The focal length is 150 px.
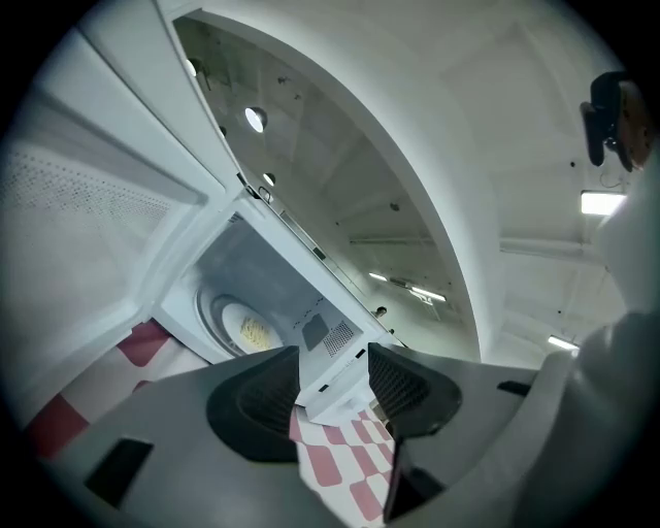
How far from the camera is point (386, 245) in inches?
182.72

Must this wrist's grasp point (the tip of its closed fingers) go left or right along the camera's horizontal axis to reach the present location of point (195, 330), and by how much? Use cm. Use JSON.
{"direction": "left", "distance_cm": 21.3}

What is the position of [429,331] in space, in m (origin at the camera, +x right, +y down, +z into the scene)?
(3.120, 2.034, 4.333)

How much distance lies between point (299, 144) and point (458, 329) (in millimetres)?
7209

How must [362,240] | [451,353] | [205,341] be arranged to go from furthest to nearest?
1. [362,240]
2. [451,353]
3. [205,341]

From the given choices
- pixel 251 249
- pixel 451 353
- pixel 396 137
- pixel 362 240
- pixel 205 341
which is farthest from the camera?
pixel 362 240

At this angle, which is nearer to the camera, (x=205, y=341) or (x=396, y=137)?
(x=205, y=341)

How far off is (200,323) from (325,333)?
0.250 m

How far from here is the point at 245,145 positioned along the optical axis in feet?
13.951

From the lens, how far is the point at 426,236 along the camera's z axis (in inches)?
124.98

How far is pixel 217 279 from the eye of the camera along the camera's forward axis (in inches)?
13.29

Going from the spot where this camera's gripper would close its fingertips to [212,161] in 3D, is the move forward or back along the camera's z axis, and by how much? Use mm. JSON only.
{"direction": "back", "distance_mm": 29}

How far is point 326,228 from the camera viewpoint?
20.197ft

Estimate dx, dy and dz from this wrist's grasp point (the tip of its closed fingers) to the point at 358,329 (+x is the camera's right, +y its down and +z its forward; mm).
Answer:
(42, 63, 173)

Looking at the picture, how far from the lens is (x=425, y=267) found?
3892mm

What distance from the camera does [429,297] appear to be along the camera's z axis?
4114mm

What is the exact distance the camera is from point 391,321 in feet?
17.868

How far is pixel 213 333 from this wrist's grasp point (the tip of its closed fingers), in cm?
22.5

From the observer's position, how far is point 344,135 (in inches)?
103.85

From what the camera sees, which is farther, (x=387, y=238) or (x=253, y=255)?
(x=387, y=238)

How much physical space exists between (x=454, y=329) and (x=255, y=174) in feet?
27.582

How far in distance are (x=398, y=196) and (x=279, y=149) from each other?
14.717ft

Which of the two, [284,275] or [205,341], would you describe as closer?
[205,341]

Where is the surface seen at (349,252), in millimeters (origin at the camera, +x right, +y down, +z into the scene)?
(728, -697, 6661)

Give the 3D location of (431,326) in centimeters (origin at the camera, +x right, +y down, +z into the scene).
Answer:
(322.2, 188.9, 439.3)

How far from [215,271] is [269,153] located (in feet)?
21.478

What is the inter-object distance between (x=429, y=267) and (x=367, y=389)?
14.126 ft
